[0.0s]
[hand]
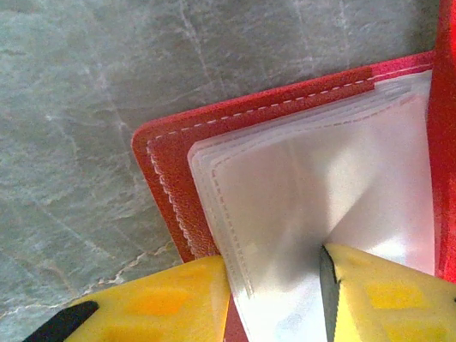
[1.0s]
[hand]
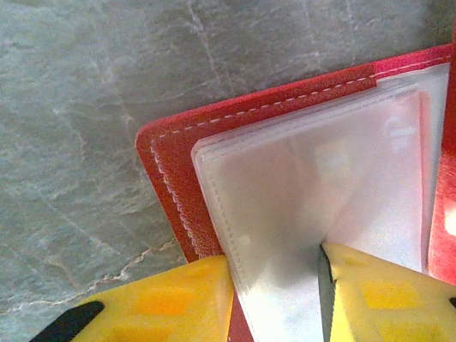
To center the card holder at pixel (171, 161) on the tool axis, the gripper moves 24 mm to the left and 32 mm up.
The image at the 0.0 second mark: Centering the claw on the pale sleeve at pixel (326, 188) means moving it 12 mm to the right and 25 mm up.
